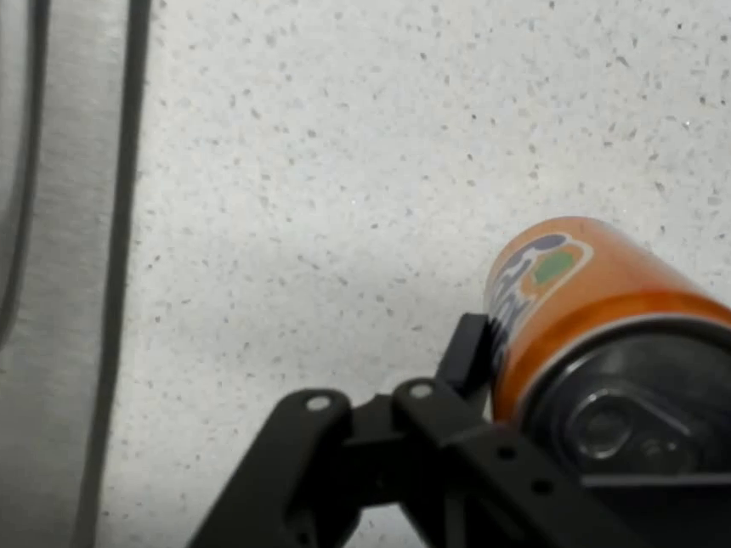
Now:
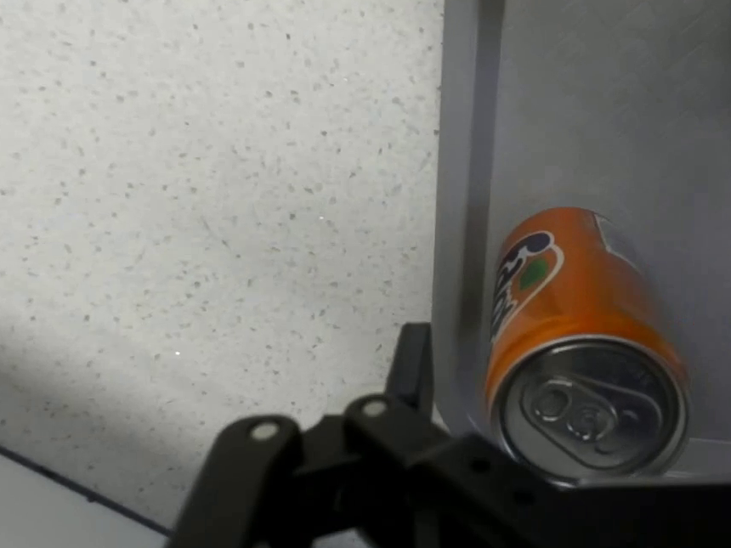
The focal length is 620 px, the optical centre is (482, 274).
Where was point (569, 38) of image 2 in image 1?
out of view
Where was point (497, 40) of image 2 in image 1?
out of view
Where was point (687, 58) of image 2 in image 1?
out of view
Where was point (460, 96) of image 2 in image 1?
out of view
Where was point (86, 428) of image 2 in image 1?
out of view
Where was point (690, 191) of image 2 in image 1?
out of view
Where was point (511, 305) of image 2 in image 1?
moved
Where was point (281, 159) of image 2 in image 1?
out of view
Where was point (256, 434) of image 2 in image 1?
on the gripper
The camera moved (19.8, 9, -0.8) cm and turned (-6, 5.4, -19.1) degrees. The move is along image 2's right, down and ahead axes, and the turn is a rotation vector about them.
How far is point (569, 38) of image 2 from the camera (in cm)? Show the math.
In image 1: out of view, so can't triangulate
Estimated depth ≈ 22.5 cm
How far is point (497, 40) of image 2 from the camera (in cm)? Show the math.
In image 1: out of view, so can't triangulate
Estimated depth ≈ 22.4 cm
